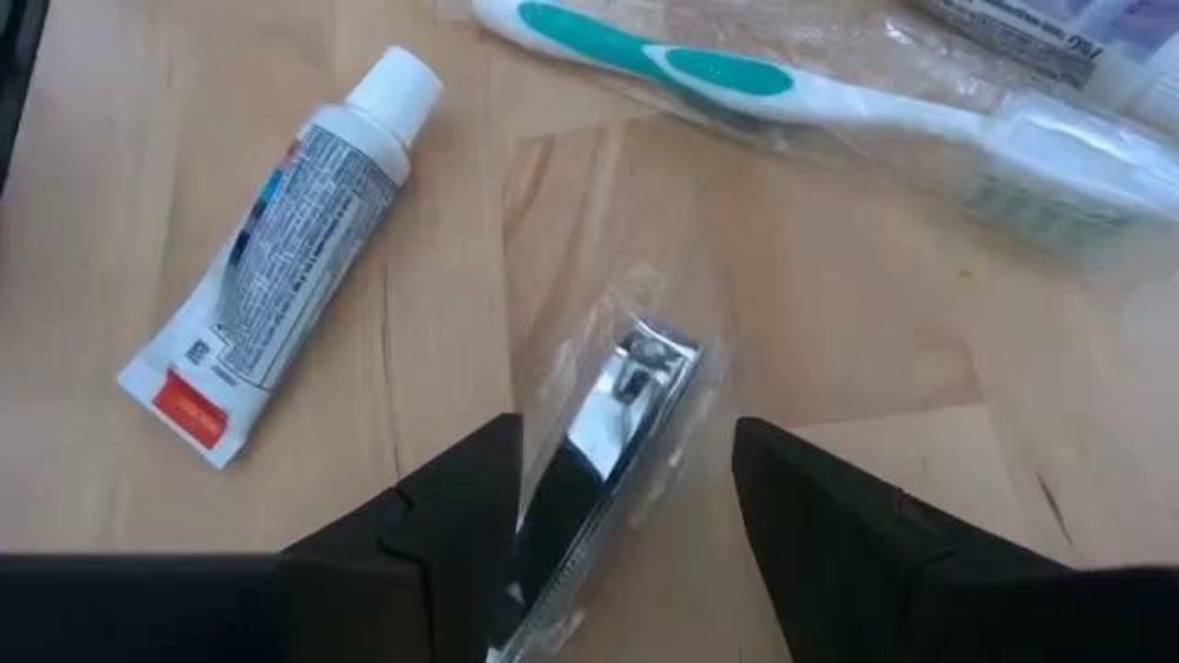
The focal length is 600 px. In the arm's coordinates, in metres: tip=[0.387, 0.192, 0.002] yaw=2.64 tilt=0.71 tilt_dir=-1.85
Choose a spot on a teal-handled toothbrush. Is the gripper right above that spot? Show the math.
Teal-handled toothbrush: pixel (737, 83)
Where the gripper would land: (645, 442)
Offset right in the picture ≈ 0.023 m
Offset up in the picture ≈ 0.077 m
Picture right, in the arm's axes = (cos(yaw), sin(yaw)) = (cos(2.64), sin(2.64)) = (-0.877, 0.481)
Picture up, in the arm's axes = (-sin(yaw), cos(yaw)) = (-0.481, -0.877)
Move = offset right · picture right + offset up · picture up = 0.023 · (-0.877, 0.481) + 0.077 · (-0.481, -0.877) = (-0.057, -0.056) m
New position = tip + move = (0.387, 0.192) + (-0.057, -0.056) = (0.330, 0.136) m
Length of the move = √((-0.057)² + (-0.056)²) = 0.080 m
Lined up (within 0.02 m)? 0.080 ≥ 0.02, so no
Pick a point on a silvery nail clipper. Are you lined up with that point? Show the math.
Silvery nail clipper: pixel (618, 396)
Where the gripper would land: (645, 442)
Offset right in the picture ≈ -0.005 m
Offset up in the picture ≈ 0.009 m
Picture right, in the arm's axes = (cos(yaw), sin(yaw)) = (cos(2.64), sin(2.64)) = (-0.877, 0.481)
Picture up, in the arm's axes = (-sin(yaw), cos(yaw)) = (-0.481, -0.877)
Move = offset right · picture right + offset up · picture up = -0.005 · (-0.877, 0.481) + 0.009 · (-0.481, -0.877) = (0.000, -0.010) m
New position = tip + move = (0.387, 0.192) + (0.000, -0.010) = (0.387, 0.182) m
Length of the move = √(0.000² + (-0.010)²) = 0.010 m
Lined up (within 0.02 m)? 0.010 < 0.02, so yes
